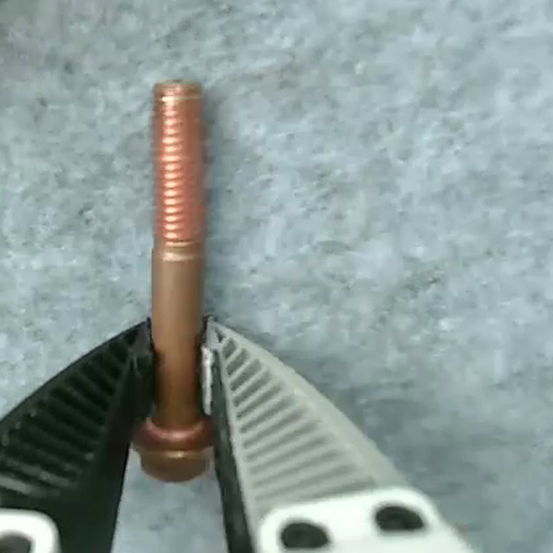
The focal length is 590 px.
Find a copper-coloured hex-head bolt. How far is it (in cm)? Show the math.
Pixel: (174, 438)
Opposite edges: (174, 82), (174, 481)
Span in the image = 481 - 82 = 399 px
Physical span ≈ 7.6 cm
Distance = focal length · physical span / span in the image = 590 · 7.6 / 399 = 11.2 cm
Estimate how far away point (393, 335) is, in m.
0.12
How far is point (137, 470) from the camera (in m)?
0.13
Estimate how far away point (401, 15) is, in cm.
10.1
